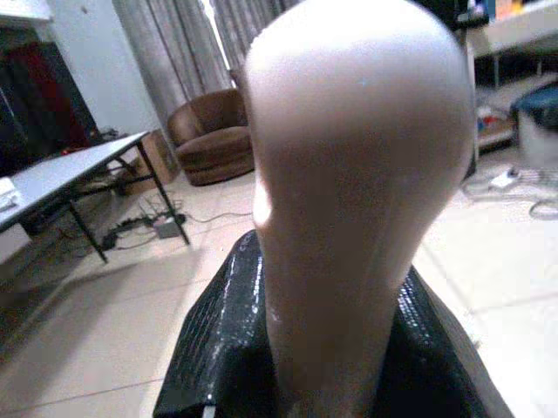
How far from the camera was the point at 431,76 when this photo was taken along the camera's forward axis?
0.153 feet

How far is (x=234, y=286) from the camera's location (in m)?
0.062

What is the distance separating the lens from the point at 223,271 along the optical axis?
0.071 meters

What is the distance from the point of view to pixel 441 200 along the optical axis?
0.181 ft

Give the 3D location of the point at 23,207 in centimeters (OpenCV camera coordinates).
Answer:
(-69.4, -0.3, 95.0)

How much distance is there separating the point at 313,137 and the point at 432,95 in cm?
1.7

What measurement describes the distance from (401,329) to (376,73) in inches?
1.60

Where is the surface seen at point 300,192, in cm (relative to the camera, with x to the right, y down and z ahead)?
(0.3, -0.2, 5.0)

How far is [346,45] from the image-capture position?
0.046 meters

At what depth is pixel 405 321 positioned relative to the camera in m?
0.059

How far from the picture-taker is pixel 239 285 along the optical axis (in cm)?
6.2

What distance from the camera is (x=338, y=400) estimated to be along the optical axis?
62 mm

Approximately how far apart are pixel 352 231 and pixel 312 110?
1.8 centimetres

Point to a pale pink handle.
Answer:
(357, 200)

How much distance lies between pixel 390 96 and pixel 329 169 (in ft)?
0.040
